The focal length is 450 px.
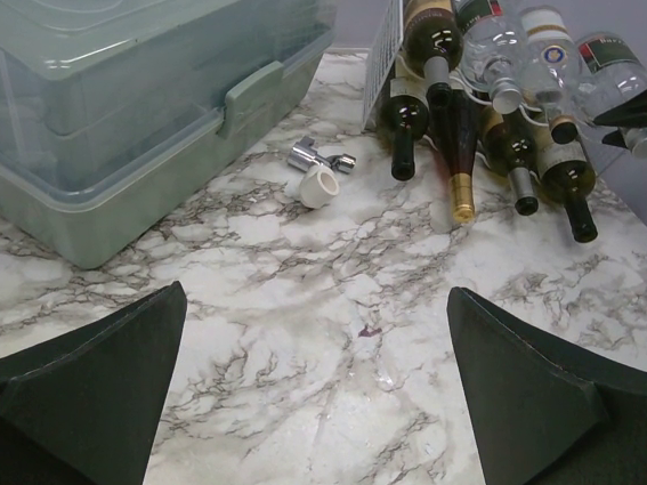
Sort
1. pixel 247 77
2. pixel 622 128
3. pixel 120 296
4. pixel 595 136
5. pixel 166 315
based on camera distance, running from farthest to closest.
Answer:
pixel 595 136, pixel 622 128, pixel 247 77, pixel 120 296, pixel 166 315

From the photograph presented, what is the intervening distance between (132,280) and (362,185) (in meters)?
0.304

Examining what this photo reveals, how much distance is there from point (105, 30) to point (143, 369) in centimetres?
25.4

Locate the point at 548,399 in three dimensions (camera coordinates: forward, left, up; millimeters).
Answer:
(79, -41, -29)

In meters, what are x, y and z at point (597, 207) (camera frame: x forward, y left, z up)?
(0.724, -0.455, 0.059)

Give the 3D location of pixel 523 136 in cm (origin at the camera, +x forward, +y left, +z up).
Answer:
(64.4, -29.3, 15.6)

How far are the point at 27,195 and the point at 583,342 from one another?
58.9 cm

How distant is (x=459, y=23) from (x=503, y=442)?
24.82 inches

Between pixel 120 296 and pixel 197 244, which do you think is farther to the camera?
pixel 197 244

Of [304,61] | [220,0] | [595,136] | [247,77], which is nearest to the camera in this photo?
[220,0]

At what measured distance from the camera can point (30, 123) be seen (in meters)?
0.283

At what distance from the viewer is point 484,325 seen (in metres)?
0.113

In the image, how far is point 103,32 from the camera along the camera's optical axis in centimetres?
28.3

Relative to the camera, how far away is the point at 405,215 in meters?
0.577

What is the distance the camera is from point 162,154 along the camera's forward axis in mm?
368

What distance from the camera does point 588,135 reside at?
65.3 centimetres

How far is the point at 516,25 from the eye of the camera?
0.576 m

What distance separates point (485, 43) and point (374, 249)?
305mm

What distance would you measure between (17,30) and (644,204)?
90.1cm

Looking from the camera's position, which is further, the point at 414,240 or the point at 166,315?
the point at 414,240

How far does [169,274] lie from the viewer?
0.431m

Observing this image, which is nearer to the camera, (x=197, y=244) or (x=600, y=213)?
(x=197, y=244)

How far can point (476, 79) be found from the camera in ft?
1.876
